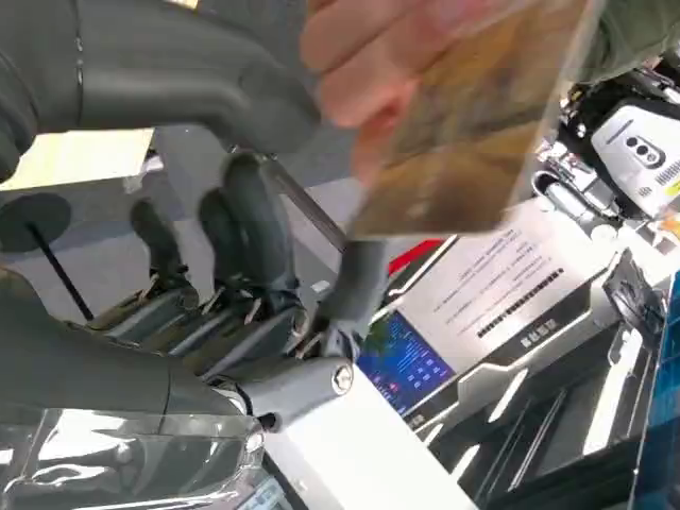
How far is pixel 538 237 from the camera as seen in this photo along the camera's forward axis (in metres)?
6.540

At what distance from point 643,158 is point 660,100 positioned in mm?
204

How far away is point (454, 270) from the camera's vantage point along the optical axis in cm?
710.2

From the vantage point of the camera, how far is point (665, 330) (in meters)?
4.152

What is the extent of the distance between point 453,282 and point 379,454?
4.130 m

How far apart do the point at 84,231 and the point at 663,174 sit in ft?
7.041

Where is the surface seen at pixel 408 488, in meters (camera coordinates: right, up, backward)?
(0.484, -1.669, -3.289)

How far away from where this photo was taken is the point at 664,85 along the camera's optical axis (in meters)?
1.609

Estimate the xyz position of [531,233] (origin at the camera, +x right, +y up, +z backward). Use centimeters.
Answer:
(266.5, 30.2, -657.5)

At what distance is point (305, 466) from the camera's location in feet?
10.294

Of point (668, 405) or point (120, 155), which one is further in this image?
point (668, 405)

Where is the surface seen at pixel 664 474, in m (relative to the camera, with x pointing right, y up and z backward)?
(1.757, -1.193, -2.571)

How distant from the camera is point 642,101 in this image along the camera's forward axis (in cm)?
160.3

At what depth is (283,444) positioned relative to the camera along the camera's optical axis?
10.729 ft

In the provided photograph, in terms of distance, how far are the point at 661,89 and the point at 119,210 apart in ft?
6.783

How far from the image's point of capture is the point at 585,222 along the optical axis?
5.851 ft

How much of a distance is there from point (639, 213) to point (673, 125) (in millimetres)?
301

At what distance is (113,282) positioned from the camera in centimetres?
218.4

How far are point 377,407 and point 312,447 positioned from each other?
684 mm
